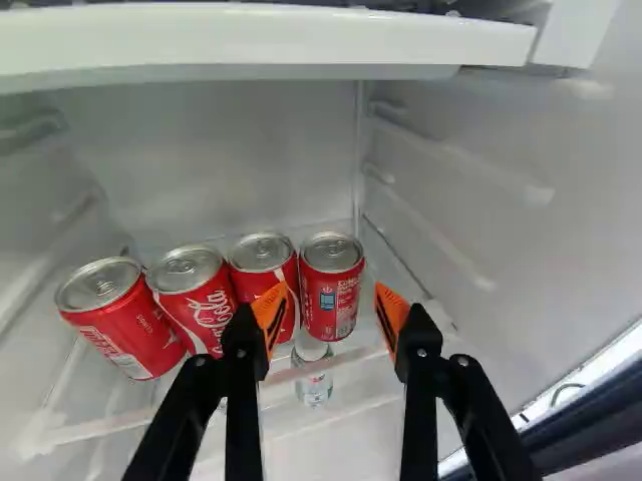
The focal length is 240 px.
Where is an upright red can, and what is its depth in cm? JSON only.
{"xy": [332, 287], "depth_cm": 19.3}
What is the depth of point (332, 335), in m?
0.24
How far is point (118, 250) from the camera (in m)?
0.33
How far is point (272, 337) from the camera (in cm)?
15.4
